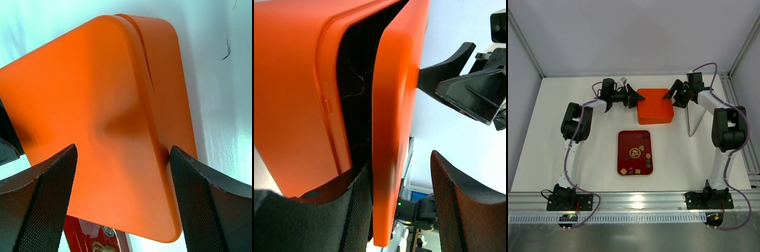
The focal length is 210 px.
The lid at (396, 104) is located 6.9 centimetres from the end effector's fingertips.
